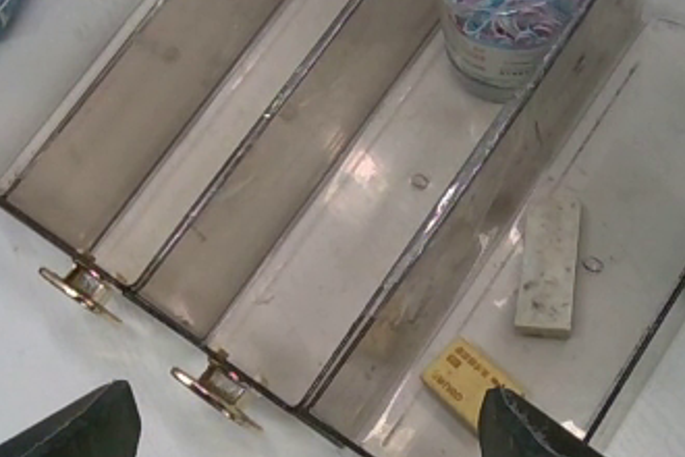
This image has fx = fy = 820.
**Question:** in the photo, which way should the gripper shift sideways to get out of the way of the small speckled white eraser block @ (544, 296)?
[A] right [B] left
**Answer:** B

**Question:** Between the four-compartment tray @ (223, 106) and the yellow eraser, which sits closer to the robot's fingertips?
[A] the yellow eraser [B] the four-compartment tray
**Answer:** A

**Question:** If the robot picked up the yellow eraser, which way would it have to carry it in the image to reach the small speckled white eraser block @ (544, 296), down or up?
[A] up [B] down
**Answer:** A

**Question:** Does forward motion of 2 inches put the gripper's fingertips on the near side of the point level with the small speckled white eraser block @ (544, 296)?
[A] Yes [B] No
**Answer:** A

